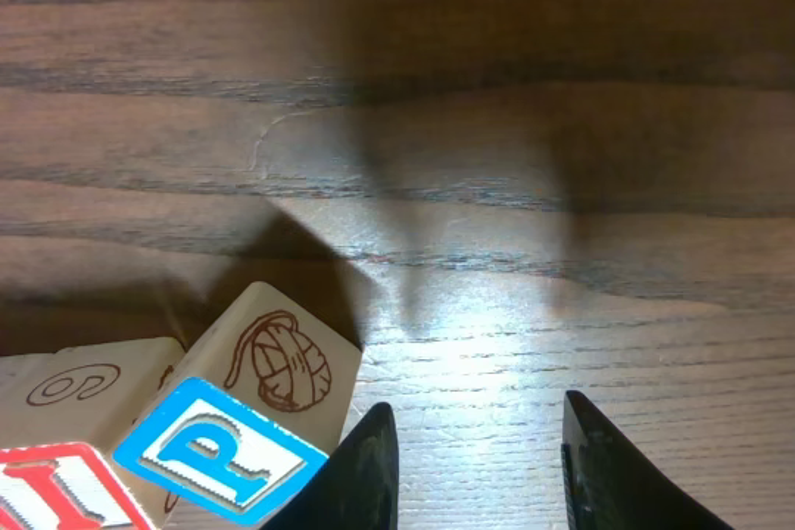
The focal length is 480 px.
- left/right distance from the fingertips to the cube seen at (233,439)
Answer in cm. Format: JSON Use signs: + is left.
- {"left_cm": 4.1}
